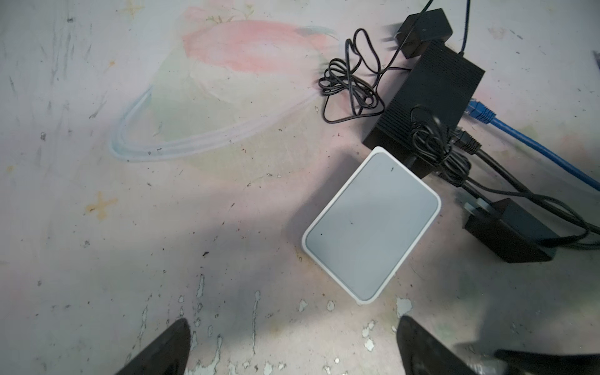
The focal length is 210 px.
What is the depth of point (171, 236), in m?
0.177
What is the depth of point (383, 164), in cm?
17.6
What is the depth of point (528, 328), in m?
0.186
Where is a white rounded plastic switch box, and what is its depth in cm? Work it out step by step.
Position in the image: (361, 237)
Edge pixels: (331, 276), (415, 175)
Apparent size = sqrt((415 - 331)^2 + (276 - 175)^2) = 131 px
Physical size: about 10.4 cm
Distance = focal length * physical size / apparent size = 210 * 10.4 / 131 = 16.7 cm
